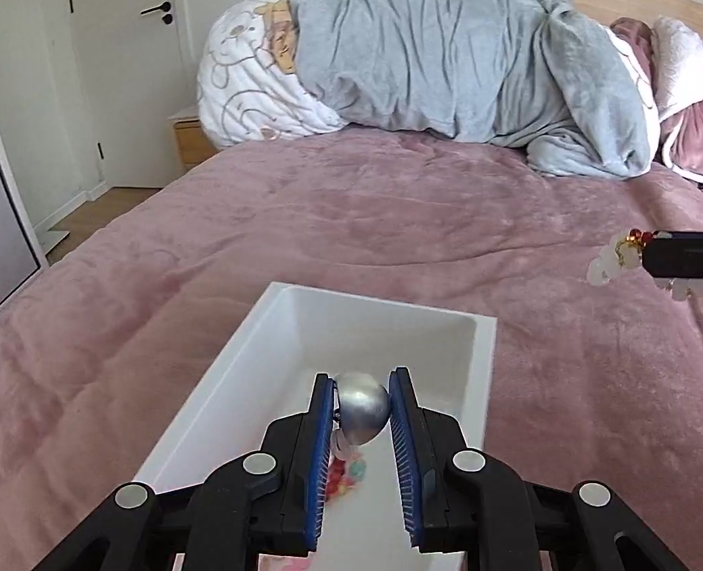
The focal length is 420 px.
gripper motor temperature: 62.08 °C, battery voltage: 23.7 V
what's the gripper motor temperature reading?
the gripper motor is at 62.08 °c.
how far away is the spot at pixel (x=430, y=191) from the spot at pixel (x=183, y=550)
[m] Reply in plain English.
The distance separating the spot at pixel (x=183, y=550) and the spot at pixel (x=430, y=191) is roughly 0.705 metres.
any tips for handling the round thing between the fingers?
grip it evenly on both sides, since it's smooth and could slip or roll away.
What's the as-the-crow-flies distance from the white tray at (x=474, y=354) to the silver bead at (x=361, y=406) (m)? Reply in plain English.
From the white tray at (x=474, y=354) to the silver bead at (x=361, y=406) it is 0.180 metres.
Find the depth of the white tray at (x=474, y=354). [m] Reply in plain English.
The distance between the lens and the white tray at (x=474, y=354) is 0.275 metres.
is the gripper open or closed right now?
closed around something
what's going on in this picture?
a gripper is in a bedroom above a white box on a pink bed cover, with a shiny silver ball between its fingers and bunched-up bedding in the background.
